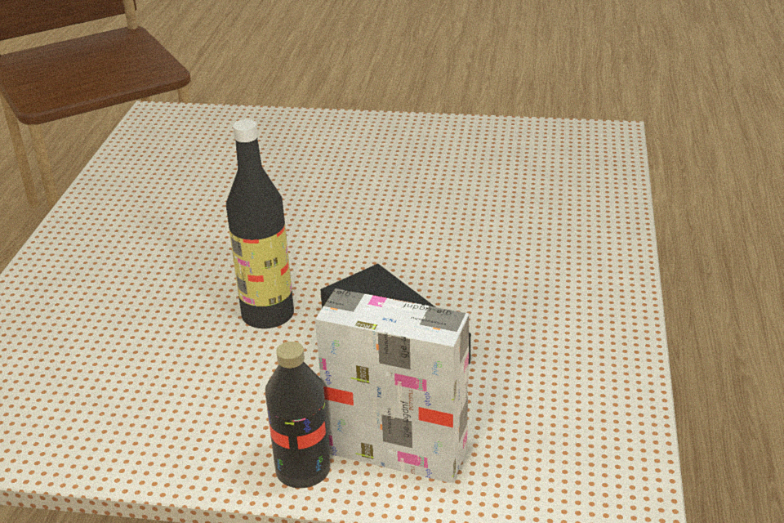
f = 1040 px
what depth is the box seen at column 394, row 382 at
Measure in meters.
1.15 metres.
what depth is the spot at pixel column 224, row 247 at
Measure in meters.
1.64 metres.
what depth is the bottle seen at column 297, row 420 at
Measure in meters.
1.15 metres.
